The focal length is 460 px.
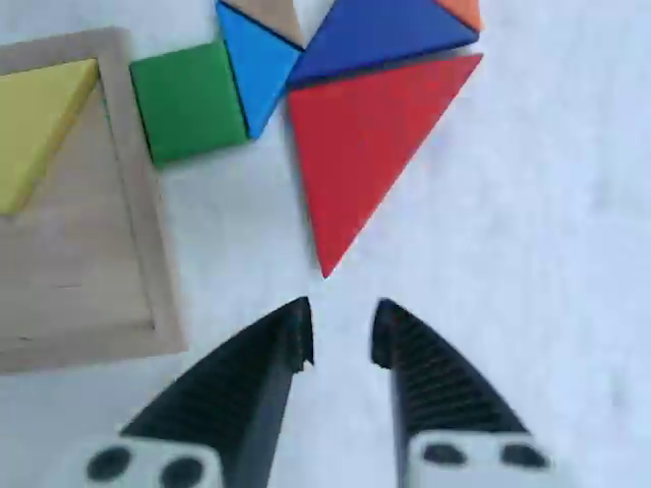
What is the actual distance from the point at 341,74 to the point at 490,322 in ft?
0.37

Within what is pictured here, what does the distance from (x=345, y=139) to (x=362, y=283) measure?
0.188 ft

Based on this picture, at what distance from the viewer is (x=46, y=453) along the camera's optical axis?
0.21 meters

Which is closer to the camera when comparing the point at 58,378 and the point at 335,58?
the point at 335,58

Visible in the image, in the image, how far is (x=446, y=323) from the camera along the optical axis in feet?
0.62

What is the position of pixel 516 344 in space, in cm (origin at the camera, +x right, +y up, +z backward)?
(8.0, -4.4, -18.9)

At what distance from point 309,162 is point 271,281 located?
0.05 meters

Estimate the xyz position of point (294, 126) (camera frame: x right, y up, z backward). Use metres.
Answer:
(-0.009, 0.041, -0.172)

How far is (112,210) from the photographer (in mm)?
185

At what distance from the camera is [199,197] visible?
0.18m

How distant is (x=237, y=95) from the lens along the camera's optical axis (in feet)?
0.56

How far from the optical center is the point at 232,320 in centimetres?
19.5

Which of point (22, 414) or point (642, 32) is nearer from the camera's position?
point (642, 32)

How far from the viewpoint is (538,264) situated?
0.596ft

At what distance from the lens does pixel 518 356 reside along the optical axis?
0.19 m

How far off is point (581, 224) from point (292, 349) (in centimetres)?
12.7

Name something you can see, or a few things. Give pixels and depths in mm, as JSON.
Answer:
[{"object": "big red triangle", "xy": [366, 142], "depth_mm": 171}, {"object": "light blue triangle", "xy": [255, 61], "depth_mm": 168}, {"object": "green square", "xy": [188, 100], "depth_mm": 169}]
